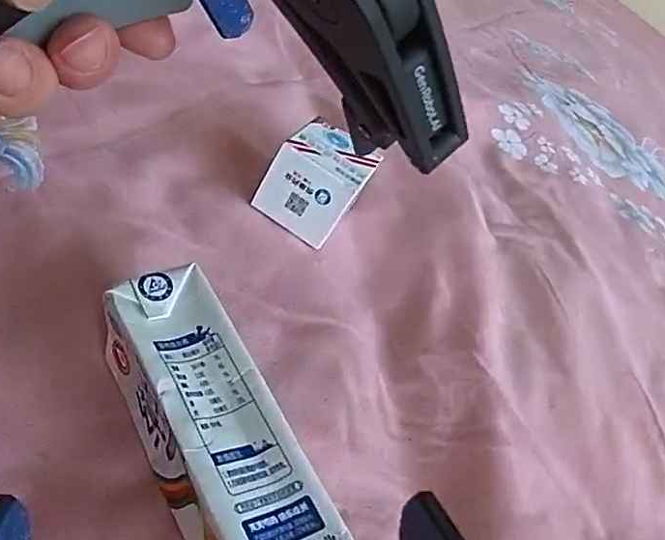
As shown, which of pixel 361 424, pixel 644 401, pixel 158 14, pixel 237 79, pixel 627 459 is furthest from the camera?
pixel 237 79

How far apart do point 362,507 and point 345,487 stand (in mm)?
11

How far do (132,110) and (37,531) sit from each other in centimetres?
25.2

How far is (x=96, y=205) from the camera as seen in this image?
0.273 metres

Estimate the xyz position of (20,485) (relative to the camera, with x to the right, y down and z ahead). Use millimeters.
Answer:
(-107, 74, 176)

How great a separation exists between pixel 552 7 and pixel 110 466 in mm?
1170

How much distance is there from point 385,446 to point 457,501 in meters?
0.039

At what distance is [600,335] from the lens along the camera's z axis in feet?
1.132

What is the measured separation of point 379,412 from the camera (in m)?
0.253

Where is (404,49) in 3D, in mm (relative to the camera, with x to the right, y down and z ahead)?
(19, -53, 136)

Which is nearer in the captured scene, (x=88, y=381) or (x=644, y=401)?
(x=88, y=381)

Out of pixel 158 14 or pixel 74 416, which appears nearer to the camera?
pixel 158 14

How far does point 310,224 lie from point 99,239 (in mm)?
105

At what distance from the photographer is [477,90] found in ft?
1.754

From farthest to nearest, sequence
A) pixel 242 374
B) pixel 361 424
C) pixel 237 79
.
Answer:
pixel 237 79 > pixel 361 424 > pixel 242 374

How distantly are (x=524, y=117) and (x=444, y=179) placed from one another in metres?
0.201

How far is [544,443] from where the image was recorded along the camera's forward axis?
0.269m

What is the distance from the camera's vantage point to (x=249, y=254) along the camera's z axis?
0.288 metres

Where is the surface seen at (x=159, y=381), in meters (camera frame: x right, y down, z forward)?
(-0.053, 0.034, 0.175)

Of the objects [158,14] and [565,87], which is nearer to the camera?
[158,14]

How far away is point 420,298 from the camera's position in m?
0.307

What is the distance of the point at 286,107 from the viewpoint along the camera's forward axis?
39.6 cm

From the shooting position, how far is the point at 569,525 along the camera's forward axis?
24.3cm
